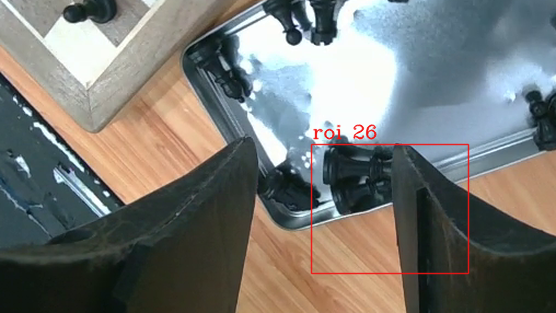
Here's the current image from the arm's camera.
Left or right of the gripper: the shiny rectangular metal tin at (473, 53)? Right.
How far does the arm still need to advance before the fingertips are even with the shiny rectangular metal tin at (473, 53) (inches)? 3.0in.
